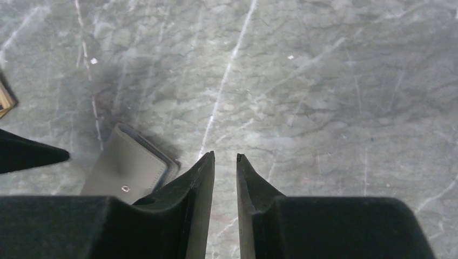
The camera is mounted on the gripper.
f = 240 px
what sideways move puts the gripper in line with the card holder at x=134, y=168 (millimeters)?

left 101 mm

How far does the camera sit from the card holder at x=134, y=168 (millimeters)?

252 mm

